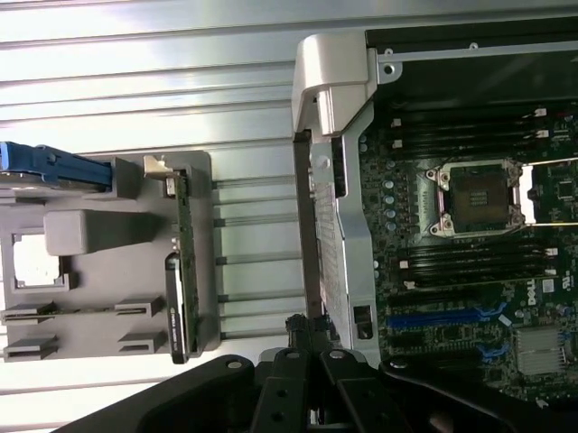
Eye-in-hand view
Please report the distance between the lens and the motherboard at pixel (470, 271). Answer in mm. Depth: 354 mm.
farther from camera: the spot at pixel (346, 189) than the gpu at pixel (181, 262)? No.
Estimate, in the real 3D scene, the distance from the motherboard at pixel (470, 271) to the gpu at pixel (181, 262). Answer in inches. 10.9 in
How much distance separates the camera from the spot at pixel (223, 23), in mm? 367 mm.
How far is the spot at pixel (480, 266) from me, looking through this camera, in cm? Maybe 35.4 cm.
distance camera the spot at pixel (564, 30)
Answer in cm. Its depth is about 20.5 cm.
